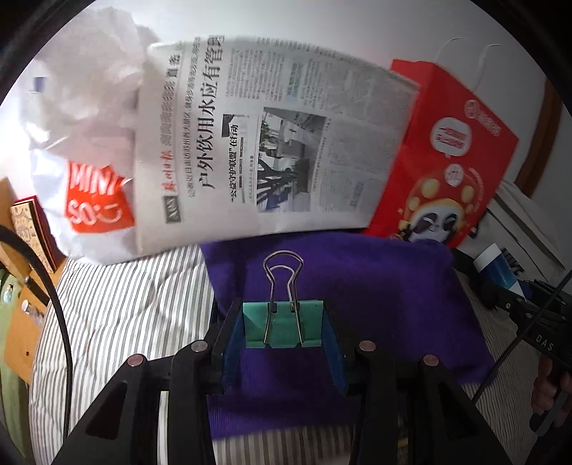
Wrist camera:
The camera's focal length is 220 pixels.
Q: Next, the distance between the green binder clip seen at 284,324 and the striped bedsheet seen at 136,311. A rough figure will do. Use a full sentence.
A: The distance of the green binder clip seen at 284,324 from the striped bedsheet seen at 136,311 is about 184 mm.
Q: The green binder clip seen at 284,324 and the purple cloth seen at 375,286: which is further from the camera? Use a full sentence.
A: For the green binder clip seen at 284,324 versus the purple cloth seen at 375,286, the deeper object is the purple cloth.
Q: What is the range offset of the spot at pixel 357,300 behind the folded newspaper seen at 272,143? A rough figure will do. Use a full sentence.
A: In this image, the spot at pixel 357,300 is behind the folded newspaper seen at 272,143 by roughly 51 mm.
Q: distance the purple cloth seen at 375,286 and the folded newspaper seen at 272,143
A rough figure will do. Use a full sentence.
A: In the real scene, the purple cloth seen at 375,286 and the folded newspaper seen at 272,143 are separated by 208 mm, point to point.
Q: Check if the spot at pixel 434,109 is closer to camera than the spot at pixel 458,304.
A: Yes
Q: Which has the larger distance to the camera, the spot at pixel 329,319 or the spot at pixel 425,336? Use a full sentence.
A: As for the spot at pixel 329,319 and the spot at pixel 425,336, the farther away is the spot at pixel 425,336.
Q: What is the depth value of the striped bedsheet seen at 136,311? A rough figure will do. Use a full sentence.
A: From the viewpoint of this photo, the striped bedsheet seen at 136,311 is 194 mm away.
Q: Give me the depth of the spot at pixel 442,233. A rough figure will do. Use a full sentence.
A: From the viewpoint of this photo, the spot at pixel 442,233 is 287 mm away.
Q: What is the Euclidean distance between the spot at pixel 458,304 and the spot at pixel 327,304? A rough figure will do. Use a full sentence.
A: Measured point to point, the spot at pixel 458,304 and the spot at pixel 327,304 are 266 mm apart.
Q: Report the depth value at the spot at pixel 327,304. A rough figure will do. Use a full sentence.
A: In this image, the depth of the spot at pixel 327,304 is roughly 107 mm.
